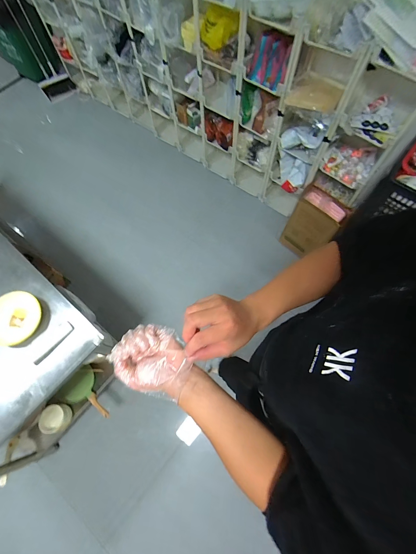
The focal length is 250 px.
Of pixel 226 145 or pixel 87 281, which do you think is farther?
pixel 87 281

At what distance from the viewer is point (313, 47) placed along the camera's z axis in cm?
111.5

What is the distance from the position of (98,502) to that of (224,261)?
1.84 metres

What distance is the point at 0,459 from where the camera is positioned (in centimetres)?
102.0

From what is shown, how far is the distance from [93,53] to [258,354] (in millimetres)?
2479

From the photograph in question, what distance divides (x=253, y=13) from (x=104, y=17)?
3.549 ft

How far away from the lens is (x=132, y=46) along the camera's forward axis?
1.60 metres

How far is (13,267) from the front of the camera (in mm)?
882

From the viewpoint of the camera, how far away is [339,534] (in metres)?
0.20

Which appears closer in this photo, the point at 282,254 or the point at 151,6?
the point at 151,6

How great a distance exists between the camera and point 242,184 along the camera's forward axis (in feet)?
6.65

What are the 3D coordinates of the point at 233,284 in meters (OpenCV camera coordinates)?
(0.237, 0.082, 2.336)

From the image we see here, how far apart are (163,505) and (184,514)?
12.5 cm

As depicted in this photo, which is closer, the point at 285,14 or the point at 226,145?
the point at 285,14

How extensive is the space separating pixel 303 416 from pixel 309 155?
5.094ft

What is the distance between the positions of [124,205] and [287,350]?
6.542 feet

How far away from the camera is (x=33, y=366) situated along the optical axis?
76.2cm

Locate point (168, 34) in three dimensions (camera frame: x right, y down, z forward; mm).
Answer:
(-213, -1293, 1403)

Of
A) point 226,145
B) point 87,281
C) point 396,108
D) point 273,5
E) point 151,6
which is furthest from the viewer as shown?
point 87,281

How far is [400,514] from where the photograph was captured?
0.18m

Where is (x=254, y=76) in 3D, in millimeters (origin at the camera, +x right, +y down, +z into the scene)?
(234, -1003, 1310)

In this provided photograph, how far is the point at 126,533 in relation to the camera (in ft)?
4.00

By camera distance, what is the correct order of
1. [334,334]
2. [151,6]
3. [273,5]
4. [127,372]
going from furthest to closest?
[151,6]
[273,5]
[127,372]
[334,334]
